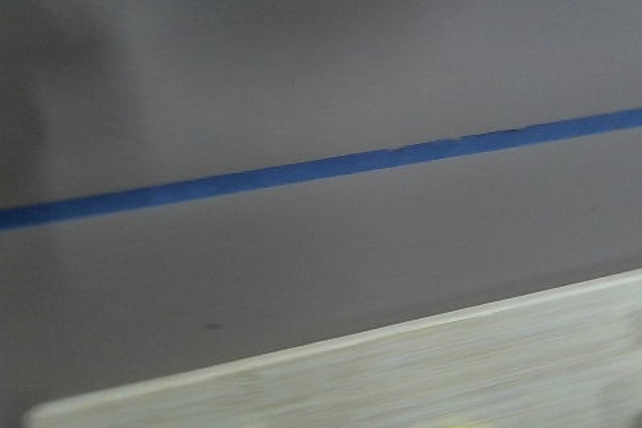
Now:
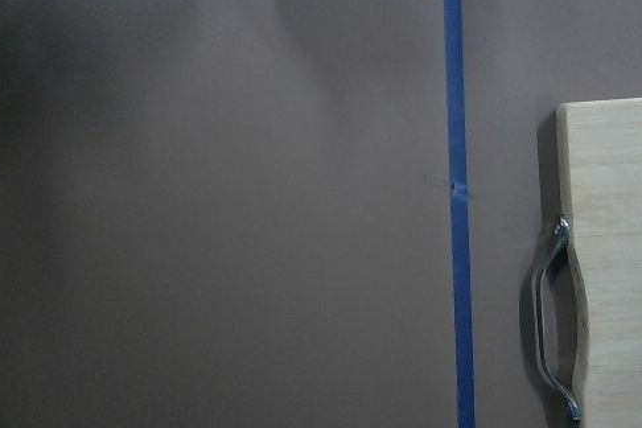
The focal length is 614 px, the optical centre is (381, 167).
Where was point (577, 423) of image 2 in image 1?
out of view
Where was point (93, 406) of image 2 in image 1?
out of view
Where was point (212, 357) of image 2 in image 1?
out of view
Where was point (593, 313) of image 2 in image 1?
out of view
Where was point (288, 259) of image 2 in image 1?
out of view
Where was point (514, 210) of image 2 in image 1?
out of view
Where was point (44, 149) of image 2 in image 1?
out of view
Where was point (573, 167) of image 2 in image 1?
out of view
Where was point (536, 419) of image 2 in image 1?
out of view
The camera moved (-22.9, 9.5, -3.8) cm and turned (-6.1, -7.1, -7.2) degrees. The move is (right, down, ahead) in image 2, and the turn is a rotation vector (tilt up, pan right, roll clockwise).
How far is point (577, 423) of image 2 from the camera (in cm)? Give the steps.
In image 1: out of view, so can't triangulate
Estimated depth ≈ 33.6 cm
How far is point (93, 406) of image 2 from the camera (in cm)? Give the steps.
In image 1: out of view, so can't triangulate
Estimated depth ≈ 34.4 cm
